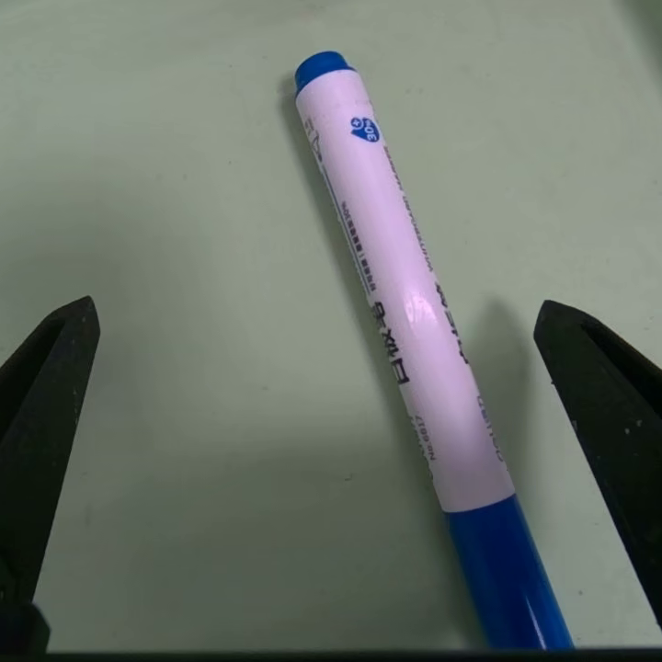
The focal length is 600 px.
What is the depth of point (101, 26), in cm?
15.9
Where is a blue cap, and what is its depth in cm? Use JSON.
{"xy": [326, 62], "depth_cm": 13.8}
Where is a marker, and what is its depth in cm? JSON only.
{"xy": [514, 599], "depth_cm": 11.6}
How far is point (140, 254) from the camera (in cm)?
14.8
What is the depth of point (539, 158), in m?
0.145
